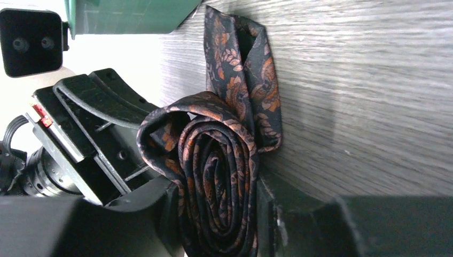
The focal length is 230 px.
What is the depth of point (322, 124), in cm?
10.2
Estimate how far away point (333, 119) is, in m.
0.10
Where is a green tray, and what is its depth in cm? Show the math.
Pixel: (96, 16)
Edges: (68, 19), (184, 19)
Span in pixels = 184 - 68 = 116 px
Actual span: about 8.0 cm
Depth = focal length * actual span / span in pixels = 230 * 8.0 / 116 = 15.9 cm
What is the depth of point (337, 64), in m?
0.09
